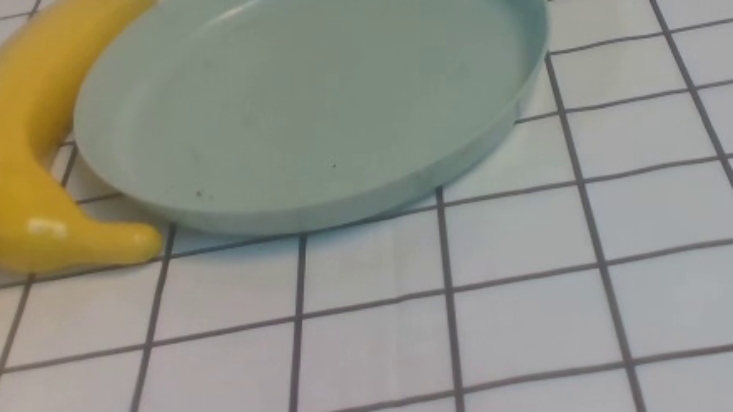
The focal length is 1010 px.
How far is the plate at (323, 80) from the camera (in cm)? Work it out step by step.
Actual size: about 18.5 cm
Opposite edges: (77, 141), (547, 31)
Size in pixels = sqrt((547 - 77)^2 + (141 - 31)^2) = 483 px
Distance = focal length * actual size / size in pixels = 1010 * 18.5 / 483 = 38.7 cm
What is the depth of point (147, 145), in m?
0.402
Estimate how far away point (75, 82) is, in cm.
42.1
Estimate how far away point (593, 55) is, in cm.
41.0
